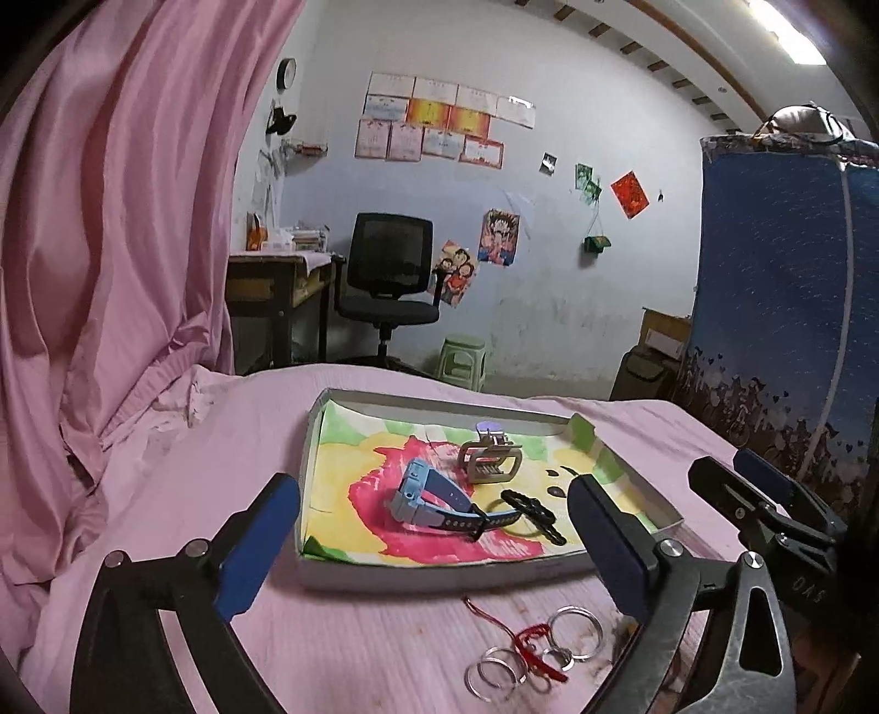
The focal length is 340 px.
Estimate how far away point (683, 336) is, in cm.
129.3
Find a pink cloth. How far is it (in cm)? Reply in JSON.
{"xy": [328, 655], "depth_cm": 12.8}
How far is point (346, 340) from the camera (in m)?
2.094
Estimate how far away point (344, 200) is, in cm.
178.5
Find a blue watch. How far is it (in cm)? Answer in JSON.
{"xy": [407, 507], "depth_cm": 23.0}
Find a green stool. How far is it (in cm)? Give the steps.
Pixel: (462, 358)
Opposite edges: (440, 357), (485, 366)
Size in pixels = √((485 - 440)² + (366 - 357)²) = 46 px
Physical size ≈ 27.1 cm
Depth = focal length × physical size / size in pixels = 340 × 27.1 / 46 = 200.3 cm
